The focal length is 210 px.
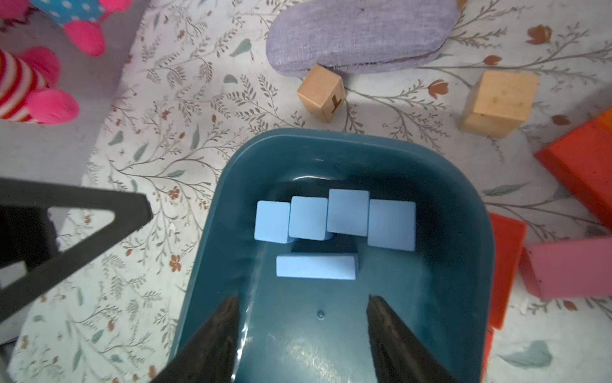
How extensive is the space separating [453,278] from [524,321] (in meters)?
0.07

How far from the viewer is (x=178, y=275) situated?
236mm

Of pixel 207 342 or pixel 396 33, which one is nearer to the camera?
pixel 207 342

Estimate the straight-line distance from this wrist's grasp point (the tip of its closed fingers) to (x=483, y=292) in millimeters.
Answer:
81

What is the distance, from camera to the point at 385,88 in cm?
19.5

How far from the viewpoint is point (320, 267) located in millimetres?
156

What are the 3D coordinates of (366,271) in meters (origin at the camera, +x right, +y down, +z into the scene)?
(0.051, 0.064, 0.174)

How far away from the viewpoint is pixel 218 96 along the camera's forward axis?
10.35 inches

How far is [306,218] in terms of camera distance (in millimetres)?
165

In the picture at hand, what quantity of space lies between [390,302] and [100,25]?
509mm

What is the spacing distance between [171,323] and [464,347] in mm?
261

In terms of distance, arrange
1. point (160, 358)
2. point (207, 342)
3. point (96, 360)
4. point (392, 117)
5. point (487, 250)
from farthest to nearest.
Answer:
1. point (96, 360)
2. point (160, 358)
3. point (392, 117)
4. point (487, 250)
5. point (207, 342)

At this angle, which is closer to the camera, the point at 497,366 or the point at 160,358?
the point at 497,366

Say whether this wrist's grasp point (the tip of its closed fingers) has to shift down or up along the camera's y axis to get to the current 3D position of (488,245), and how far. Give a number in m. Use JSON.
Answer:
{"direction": "up", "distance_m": 0.026}

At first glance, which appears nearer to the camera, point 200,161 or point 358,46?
point 358,46

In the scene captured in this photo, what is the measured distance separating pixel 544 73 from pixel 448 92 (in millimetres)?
62

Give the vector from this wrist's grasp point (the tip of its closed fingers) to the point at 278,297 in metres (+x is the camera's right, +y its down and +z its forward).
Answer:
(-0.024, 0.041, 0.097)

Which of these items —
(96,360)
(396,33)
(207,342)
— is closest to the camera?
(207,342)

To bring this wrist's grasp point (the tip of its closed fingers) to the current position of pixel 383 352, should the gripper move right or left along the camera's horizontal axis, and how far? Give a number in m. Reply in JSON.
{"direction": "right", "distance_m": 0.030}

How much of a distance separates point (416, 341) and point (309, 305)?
12.9 centimetres

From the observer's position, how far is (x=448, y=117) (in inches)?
6.85

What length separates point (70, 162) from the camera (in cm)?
36.1

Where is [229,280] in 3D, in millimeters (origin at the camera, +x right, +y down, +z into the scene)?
(-62, 71, 177)

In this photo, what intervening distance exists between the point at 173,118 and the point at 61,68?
20.5cm

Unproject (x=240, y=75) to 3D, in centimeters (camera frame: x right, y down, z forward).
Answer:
(-7.7, -12.6, 25.7)

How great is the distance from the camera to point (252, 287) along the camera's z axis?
0.651 feet

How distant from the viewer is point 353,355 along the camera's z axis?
167mm
